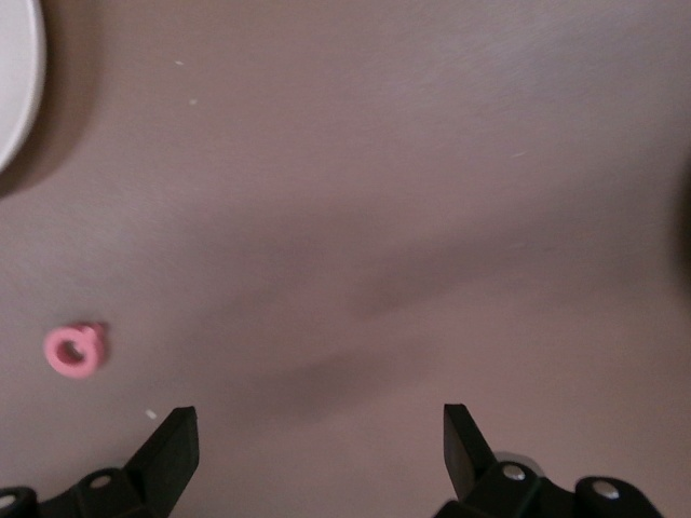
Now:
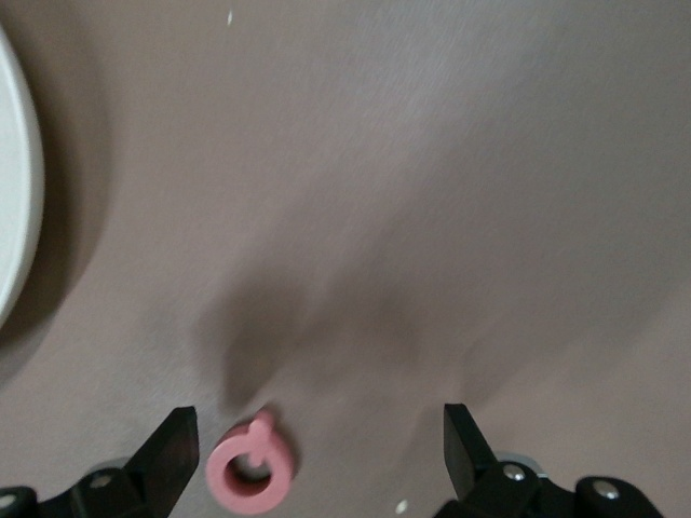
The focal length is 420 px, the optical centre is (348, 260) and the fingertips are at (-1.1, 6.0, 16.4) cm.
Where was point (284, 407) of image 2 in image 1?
[112, 328]
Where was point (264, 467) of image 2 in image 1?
[82, 353]
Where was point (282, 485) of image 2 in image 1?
[89, 368]
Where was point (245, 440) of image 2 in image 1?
[79, 335]
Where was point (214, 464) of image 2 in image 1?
[53, 338]
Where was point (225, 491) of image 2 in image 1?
[54, 357]
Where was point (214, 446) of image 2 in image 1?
[58, 326]
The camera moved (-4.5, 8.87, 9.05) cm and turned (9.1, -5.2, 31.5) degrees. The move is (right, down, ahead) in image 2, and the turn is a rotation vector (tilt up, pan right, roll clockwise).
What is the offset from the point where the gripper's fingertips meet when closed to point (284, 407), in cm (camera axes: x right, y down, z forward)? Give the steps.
In image 1: (112, 328)
Lens distortion: small
Corrected for the turn = (112, 328) rotated by (-9.1, 5.2, -31.5) degrees = (234, 499)
Parallax in y = 499 − 407 = 92 px
Pixels from centre = 499 − 260 = 239 px
Depth = (focal length × move down − pixels from centre × move ahead) / parallax = (420 × 8.87 − 239 × 9.05) / 92 = (3725.4 − 2162.95) / 92 = 1562.45 / 92 = 17.0 cm
Right of the camera = (x − centre x) × depth / focal length = (284 − 348) × 17.0 / 420 = -2.6 cm
Down from the camera = (y − centre y) × depth / focal length = (407 − 260) × 17.0 / 420 = 6.0 cm
Offset = (right, down, depth) − fingertips = (-2.6, 6.0, 17.0) − (-1.1, 6.0, 16.4) = (-1.5, 0.0, 0.6) cm
Is that point where the fingertips would close? maybe
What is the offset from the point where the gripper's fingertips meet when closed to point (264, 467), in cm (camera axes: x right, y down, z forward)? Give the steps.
In image 1: (82, 353)
Lens distortion: small
Corrected for the turn = (82, 353) rotated by (-9.1, 5.2, -31.5) degrees = (220, 539)
Parallax in y = 539 − 467 = 72 px
Pixels from centre = 539 − 260 = 279 px
Depth = (focal length × move down − pixels from centre × move ahead) / parallax = (420 × 8.87 − 279 × 9.05) / 72 = (3725.4 − 2524.95) / 72 = 1200.45 / 72 = 16.7 cm
Right of the camera = (x − centre x) × depth / focal length = (264 − 348) × 16.7 / 420 = -3.3 cm
Down from the camera = (y − centre y) × depth / focal length = (467 − 260) × 16.7 / 420 = 8.2 cm
Offset = (right, down, depth) − fingertips = (-3.3, 8.2, 16.7) − (-1.1, 6.0, 16.4) = (-2.2, 2.2, 0.3) cm
Is that point where the fingertips would close? no
